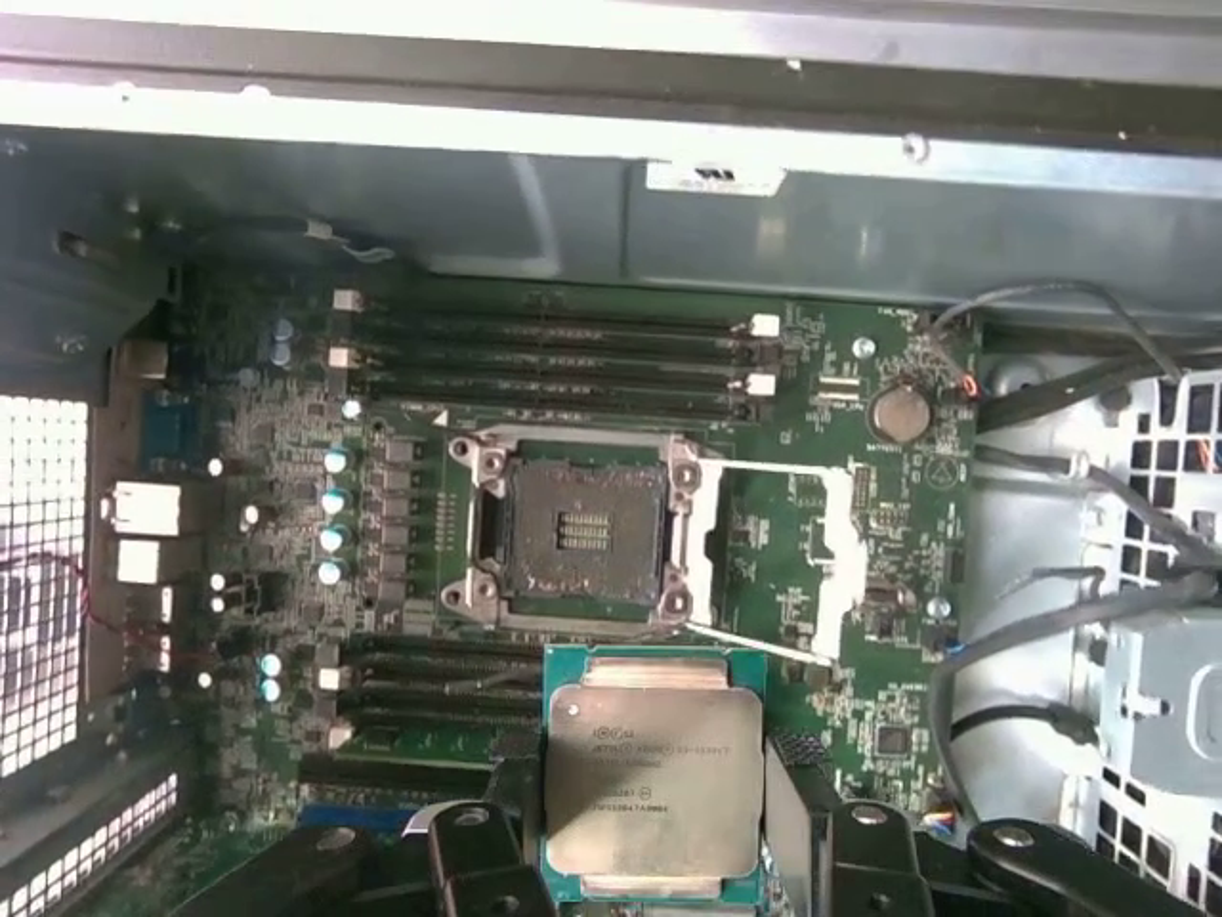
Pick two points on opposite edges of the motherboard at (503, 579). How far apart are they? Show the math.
Physical span ~ 28.5 cm
Opposite edges: (205, 572), (957, 590)
Apparent span = sqrt((957 - 205)**2 + (590 - 572)**2) = 752 px
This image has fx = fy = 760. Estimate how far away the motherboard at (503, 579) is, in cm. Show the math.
Depth = focal length * physical span / apparent span = 760 * 28.5 / 752 = 28.8 cm
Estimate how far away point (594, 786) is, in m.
0.147
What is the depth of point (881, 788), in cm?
28.7
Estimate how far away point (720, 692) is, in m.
0.148
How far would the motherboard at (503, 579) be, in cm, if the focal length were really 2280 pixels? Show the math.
Depth = focal length * physical span / apparent span = 2280 * 28.5 / 752 = 86.4 cm
